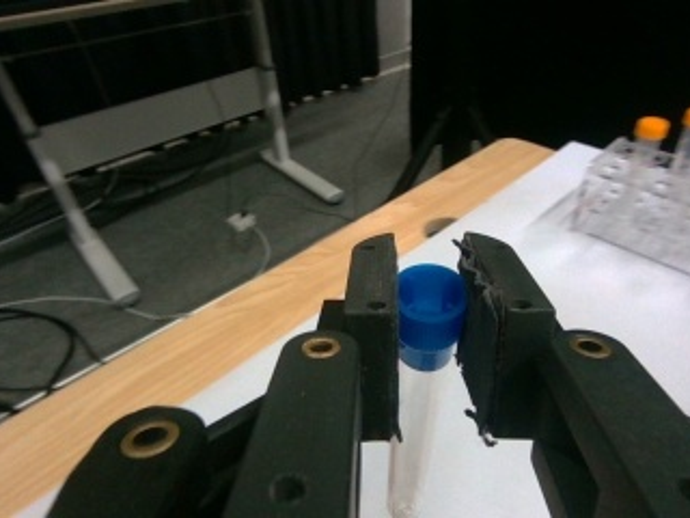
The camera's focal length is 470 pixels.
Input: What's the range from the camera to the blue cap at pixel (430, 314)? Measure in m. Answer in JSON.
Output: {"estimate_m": 0.10}
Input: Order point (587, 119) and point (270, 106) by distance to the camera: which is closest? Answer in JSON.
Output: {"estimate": "point (587, 119)"}
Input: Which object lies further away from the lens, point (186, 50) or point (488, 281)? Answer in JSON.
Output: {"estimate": "point (186, 50)"}
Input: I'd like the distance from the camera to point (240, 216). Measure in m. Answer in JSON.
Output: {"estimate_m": 1.63}
